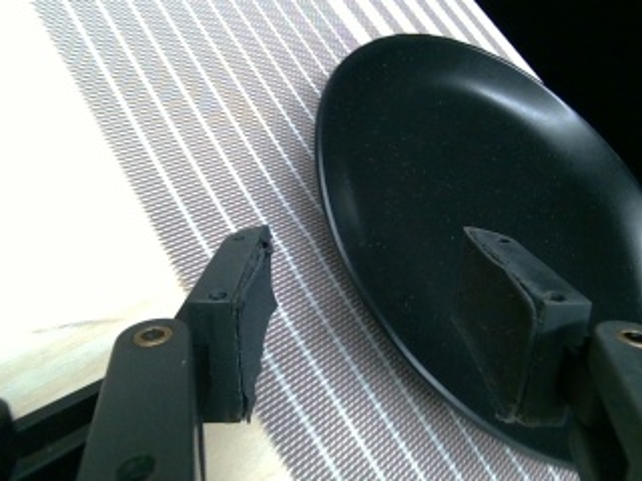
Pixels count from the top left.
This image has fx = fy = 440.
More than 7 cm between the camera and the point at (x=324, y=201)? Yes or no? Yes.
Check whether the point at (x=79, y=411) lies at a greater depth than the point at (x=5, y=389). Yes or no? No.
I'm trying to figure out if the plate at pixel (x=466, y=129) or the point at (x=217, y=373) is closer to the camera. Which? The point at (x=217, y=373).
